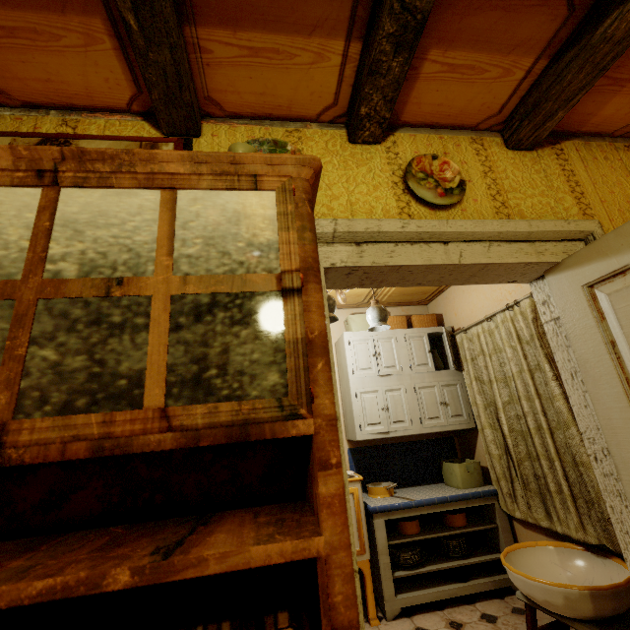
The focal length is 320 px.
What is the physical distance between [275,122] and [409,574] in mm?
3487

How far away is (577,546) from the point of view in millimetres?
2232

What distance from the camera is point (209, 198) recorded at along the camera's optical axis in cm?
77

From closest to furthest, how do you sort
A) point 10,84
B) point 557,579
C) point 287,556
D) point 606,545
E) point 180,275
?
point 287,556, point 180,275, point 10,84, point 606,545, point 557,579

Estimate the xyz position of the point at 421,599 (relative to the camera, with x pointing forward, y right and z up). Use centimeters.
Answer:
(261, 88, -236)

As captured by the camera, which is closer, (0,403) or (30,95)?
(0,403)

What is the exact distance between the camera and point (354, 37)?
1.21m

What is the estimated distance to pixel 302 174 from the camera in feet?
2.72

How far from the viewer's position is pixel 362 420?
125 inches

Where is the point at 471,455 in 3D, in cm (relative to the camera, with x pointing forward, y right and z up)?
(348, 172, -155)

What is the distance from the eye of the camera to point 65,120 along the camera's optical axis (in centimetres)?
135

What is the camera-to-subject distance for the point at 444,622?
245 cm

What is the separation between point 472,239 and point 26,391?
152 centimetres

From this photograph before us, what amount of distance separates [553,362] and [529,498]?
1158 millimetres

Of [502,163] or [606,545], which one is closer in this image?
[502,163]

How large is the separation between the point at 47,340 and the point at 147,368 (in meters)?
0.20

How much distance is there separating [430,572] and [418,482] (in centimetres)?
77

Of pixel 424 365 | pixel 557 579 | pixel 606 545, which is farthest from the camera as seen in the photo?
pixel 424 365

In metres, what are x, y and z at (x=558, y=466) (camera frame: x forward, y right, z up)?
(2.29, 1.77, -1.10)

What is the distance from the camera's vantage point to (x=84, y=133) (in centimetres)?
134

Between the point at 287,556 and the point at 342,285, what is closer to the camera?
the point at 287,556

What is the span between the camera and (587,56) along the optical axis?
1.24 meters

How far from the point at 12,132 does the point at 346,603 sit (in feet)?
6.26
